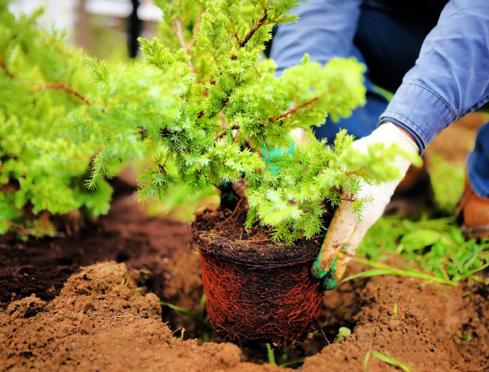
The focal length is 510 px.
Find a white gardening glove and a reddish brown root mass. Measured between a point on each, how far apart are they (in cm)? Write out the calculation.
White gardening glove: pixel (372, 211), depth ≈ 59.6 cm
Reddish brown root mass: pixel (256, 281), depth ≈ 57.6 cm
Gap in the image plane ≈ 15.6 cm
Depth gap = 59.6 - 57.6 = 2.0 cm
Straight-line distance = √(gap in the image plane² + depth gap²) = √(15.6² + 2.0²) = 15.7 cm
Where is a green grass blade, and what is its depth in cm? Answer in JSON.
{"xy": [187, 314], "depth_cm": 68.7}
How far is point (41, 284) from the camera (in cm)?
63.7
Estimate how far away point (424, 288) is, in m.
0.67
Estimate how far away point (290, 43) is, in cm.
78.6
